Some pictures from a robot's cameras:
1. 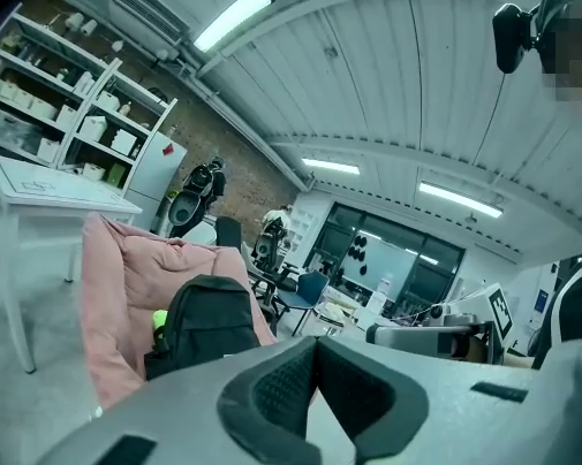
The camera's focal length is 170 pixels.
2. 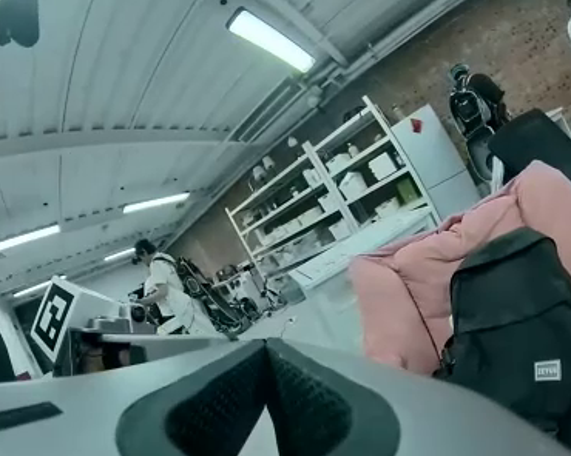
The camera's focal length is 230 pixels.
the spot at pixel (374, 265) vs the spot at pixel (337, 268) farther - The spot at pixel (337, 268).
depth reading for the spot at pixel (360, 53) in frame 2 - 2.82 m.
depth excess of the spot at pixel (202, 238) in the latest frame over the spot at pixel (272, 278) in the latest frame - 1.42 m.
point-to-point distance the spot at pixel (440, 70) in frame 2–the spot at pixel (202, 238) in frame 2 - 5.71 m.
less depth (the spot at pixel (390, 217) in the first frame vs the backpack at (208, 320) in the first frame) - The backpack at (208, 320) in the first frame.
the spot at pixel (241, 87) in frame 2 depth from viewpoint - 2.73 m.
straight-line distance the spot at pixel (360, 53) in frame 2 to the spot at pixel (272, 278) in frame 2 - 3.87 m.
